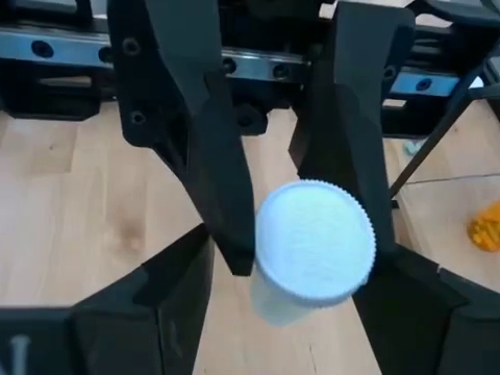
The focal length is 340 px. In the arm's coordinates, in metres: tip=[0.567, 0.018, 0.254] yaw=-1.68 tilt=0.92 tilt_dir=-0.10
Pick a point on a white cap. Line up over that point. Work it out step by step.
White cap: pixel (315, 232)
Spot straight below the gripper: (264, 341)
Offset right in the picture ≈ 0.003 m
Offset up in the picture ≈ -0.016 m (as if seen from straight overhead; perspective puts the point's pixel above the landing spot)
Picture right, in the arm's axes = (cos(yaw), sin(yaw)) = (cos(-1.68), sin(-1.68)) = (-0.109, -0.994)
Picture up, in the arm's axes = (-sin(yaw), cos(yaw)) = (0.994, -0.109)
Move = offset right × picture right + offset up × picture up = 0.003 × (-0.109, -0.994) + (-0.016) × (0.994, -0.109) = (-0.016, -0.001) m
Goal = tip + move = (0.567, 0.018) + (-0.016, -0.001) = (0.551, 0.017) m
Distance to move = √((-0.016)² + (-0.001)²) = 0.016 m
Lined up already (within 0.02 m)? 0.016 < 0.02, so yes
